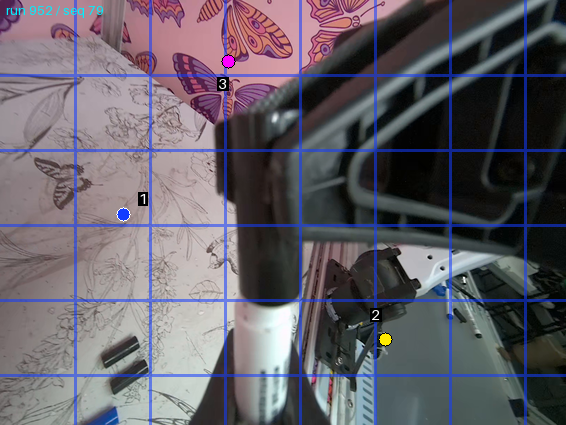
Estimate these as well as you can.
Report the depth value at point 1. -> 33.1 centimetres
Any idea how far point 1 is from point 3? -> 42.2 centimetres
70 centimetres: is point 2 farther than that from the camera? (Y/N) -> N
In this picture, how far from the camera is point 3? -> 55.7 centimetres
